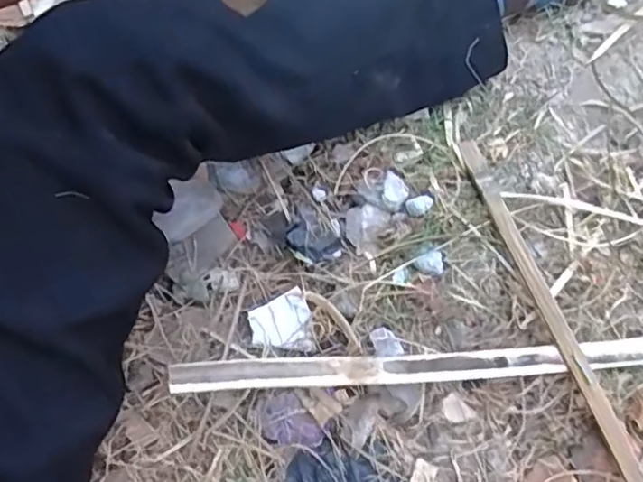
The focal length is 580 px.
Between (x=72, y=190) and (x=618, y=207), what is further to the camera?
(x=618, y=207)

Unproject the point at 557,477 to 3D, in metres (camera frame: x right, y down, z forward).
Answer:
(0.165, 0.166, 0.405)

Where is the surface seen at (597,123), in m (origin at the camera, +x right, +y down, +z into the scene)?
(0.245, -0.105, 0.515)

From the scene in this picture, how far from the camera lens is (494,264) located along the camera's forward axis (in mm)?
467

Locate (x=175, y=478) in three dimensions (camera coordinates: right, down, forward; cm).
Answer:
(-11.0, 18.0, 43.8)

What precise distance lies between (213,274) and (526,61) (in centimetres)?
34.2

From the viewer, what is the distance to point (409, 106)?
50.2 cm

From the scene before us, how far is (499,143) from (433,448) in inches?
10.24

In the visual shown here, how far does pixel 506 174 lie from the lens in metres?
0.497

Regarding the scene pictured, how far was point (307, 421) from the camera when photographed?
44.0 centimetres

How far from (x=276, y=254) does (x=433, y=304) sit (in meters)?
0.139

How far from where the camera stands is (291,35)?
413 mm

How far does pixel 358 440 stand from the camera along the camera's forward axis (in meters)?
0.420

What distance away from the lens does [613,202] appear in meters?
0.475

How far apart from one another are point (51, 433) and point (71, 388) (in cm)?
2.7

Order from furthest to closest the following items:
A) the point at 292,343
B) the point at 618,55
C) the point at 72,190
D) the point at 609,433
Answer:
the point at 618,55 > the point at 292,343 > the point at 609,433 > the point at 72,190

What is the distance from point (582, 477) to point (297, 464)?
0.202 metres

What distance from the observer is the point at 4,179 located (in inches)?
13.55

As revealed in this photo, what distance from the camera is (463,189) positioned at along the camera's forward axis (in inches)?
19.20

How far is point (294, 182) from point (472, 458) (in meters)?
0.261

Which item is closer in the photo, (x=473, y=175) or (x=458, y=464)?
(x=458, y=464)

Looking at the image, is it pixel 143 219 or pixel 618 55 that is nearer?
pixel 143 219

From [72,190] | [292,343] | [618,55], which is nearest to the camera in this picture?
[72,190]
